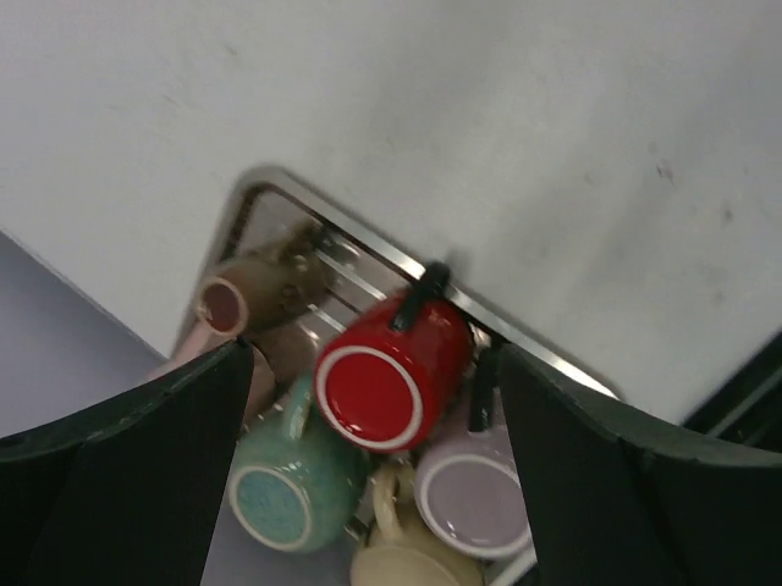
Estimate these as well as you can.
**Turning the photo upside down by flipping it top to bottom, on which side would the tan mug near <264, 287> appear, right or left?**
left

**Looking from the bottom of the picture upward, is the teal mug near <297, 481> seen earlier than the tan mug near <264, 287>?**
yes

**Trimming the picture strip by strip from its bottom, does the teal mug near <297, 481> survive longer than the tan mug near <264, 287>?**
no

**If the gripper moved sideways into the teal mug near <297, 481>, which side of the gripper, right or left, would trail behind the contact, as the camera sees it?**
right

